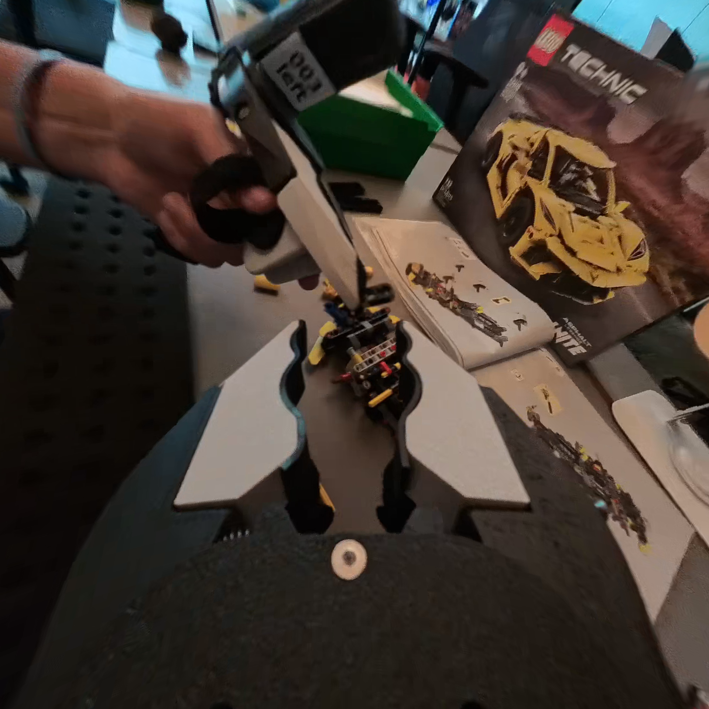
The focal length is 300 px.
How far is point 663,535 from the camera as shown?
0.312 meters

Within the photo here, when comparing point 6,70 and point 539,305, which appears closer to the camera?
point 6,70

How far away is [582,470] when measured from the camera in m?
0.320

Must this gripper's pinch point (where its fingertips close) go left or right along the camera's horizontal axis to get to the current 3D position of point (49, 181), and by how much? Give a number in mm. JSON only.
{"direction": "left", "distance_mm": 256}

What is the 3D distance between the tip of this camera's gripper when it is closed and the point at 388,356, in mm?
128

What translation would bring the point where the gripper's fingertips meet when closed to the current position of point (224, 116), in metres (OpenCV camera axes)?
(-0.077, -0.127, 0.026)

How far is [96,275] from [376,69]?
0.238 meters

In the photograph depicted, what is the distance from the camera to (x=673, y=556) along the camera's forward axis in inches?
11.85

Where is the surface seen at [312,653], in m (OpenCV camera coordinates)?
(-0.006, 0.040, 0.040)

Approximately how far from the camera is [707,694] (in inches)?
9.39

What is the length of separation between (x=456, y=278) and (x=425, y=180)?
0.300 m

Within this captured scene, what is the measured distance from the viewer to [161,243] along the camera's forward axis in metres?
0.212

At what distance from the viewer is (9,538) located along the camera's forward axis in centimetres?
13.6

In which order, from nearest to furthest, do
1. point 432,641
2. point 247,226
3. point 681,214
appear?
point 432,641 → point 247,226 → point 681,214

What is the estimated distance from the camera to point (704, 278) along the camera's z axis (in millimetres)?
304

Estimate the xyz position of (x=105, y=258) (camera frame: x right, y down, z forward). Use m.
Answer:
(-0.192, -0.074, 0.229)

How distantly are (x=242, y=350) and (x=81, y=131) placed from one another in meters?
0.165

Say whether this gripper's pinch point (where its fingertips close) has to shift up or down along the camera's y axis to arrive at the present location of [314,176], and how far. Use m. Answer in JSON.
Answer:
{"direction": "up", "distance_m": 0.080}

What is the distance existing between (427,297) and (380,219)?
164 millimetres

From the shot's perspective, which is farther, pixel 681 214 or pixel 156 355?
pixel 681 214

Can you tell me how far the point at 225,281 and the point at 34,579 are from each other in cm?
23.1

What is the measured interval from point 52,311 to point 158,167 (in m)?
0.117

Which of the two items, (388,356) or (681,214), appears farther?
(681,214)

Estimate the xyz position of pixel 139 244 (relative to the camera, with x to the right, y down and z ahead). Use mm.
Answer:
(-179, -91, 247)

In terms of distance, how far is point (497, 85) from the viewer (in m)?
1.036

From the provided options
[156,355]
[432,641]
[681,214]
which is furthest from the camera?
[681,214]

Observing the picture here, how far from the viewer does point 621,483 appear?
13.05 inches
